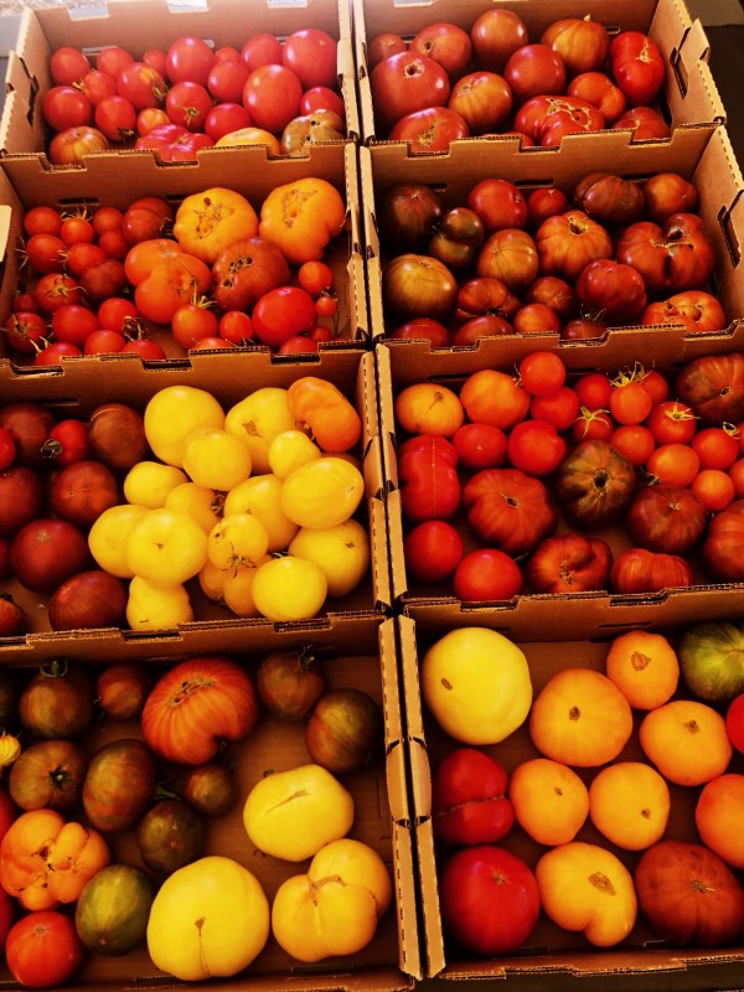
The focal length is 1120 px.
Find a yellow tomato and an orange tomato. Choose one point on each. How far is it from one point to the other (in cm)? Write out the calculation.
Yellow tomato: at (208, 920), depth ≈ 84.5 cm
Orange tomato: at (325, 413), depth ≈ 99.5 cm
Offset across the image ≈ 40.1 cm
Depth offset = 99.5 − 84.5 = 15.0 cm
Distance = √(offset across the image² + depth offset²) = √(40.1² + 15.0²) = 42.8 cm
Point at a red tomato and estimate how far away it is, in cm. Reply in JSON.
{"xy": [491, 897], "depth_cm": 84.8}
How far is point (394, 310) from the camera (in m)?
1.130
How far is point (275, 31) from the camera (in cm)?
132.0
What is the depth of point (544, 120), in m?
1.218
